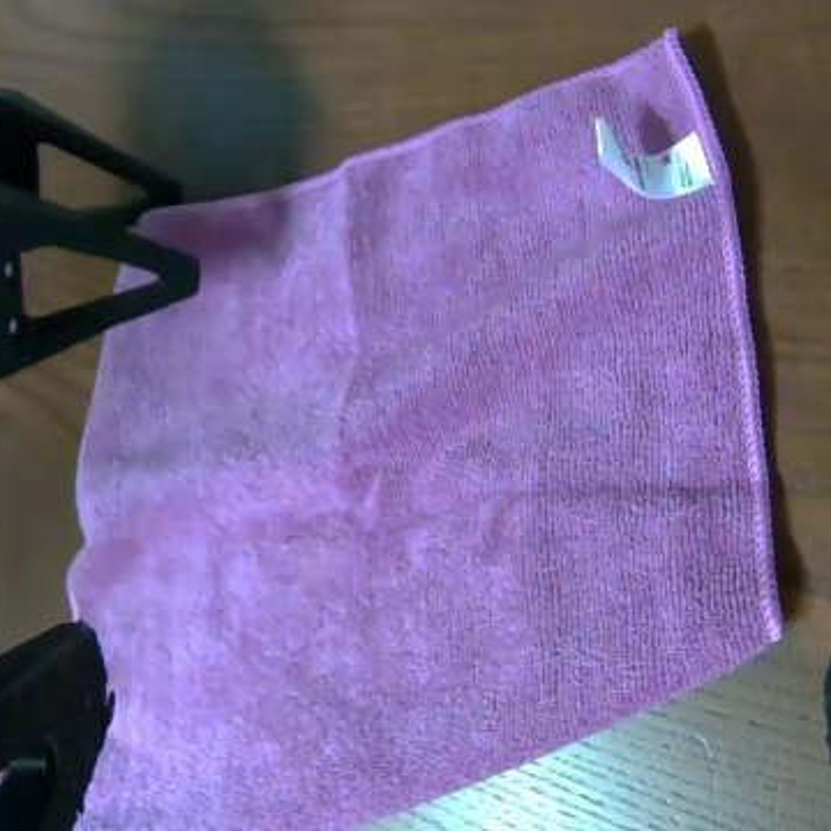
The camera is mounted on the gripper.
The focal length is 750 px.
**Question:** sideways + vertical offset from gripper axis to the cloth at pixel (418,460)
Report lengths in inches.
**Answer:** 0.6 in to the left / 2.0 in down

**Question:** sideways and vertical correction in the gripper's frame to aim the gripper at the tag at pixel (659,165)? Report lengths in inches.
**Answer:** 2.3 in to the right / 1.8 in up

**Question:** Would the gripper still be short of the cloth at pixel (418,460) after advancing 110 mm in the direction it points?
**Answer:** Yes

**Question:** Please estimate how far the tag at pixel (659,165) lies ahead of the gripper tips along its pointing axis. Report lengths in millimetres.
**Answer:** 164 mm

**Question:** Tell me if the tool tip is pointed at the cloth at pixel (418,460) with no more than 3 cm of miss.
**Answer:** No

